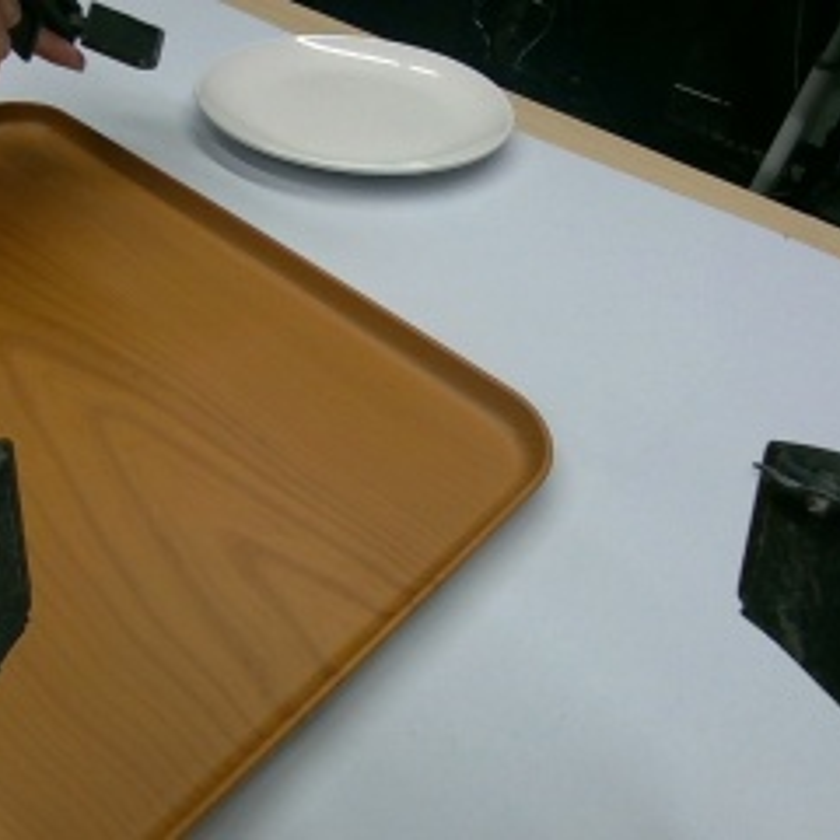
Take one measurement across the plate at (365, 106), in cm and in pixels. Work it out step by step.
Actual size ≈ 19.7 cm
Edges: (201, 105), (509, 105)
Size in pixels = 509 - 201 = 308 px
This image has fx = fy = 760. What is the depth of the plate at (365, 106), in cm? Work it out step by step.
Distance = focal length * actual size / size in pixels = 760 * 19.7 / 308 = 48.6 cm
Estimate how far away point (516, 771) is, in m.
0.208
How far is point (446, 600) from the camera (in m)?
0.245
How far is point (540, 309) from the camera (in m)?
0.362
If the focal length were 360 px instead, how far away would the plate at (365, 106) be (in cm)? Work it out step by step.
Distance = focal length * actual size / size in pixels = 360 * 19.7 / 308 = 23.0 cm
